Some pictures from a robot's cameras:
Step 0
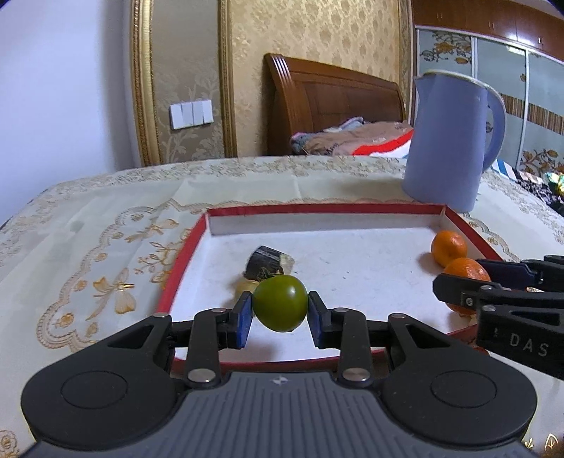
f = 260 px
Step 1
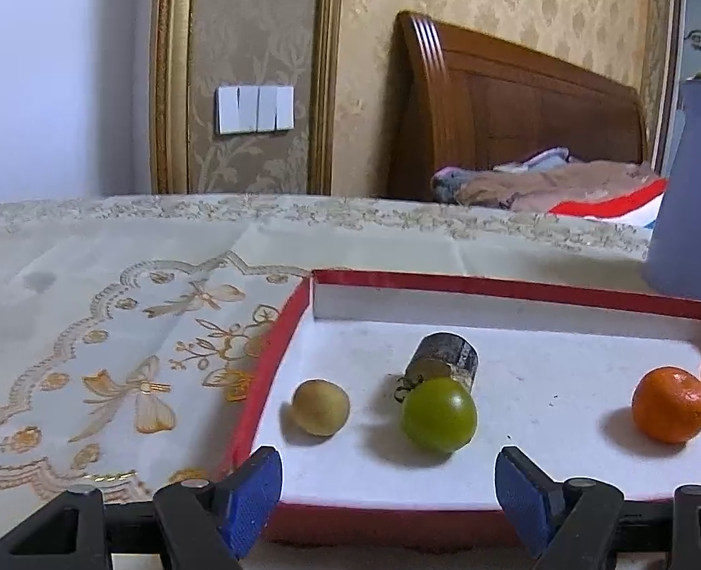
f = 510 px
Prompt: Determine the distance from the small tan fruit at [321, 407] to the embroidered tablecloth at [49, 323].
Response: Looks like 23.0 cm.

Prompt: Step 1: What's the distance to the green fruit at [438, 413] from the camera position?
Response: The green fruit at [438, 413] sits about 21.8 cm away.

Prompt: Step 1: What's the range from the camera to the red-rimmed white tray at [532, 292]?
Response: It's roughly 33.7 cm from the lens.

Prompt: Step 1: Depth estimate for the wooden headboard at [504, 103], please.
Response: 143.4 cm.

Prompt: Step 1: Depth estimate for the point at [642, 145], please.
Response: Around 233.5 cm.

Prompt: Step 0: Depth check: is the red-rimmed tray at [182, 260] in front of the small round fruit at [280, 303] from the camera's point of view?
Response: No.

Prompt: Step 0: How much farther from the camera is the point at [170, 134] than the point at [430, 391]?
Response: Approximately 79.0 cm.

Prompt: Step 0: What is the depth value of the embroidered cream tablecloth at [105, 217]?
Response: 36.3 cm from the camera.

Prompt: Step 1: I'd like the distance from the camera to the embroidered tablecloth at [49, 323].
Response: That's 32.7 cm.

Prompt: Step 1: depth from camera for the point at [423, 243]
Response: The camera is 51.1 cm from the point at [423, 243].

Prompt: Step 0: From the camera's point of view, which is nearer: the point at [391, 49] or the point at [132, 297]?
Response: Pretty sure it's the point at [132, 297].

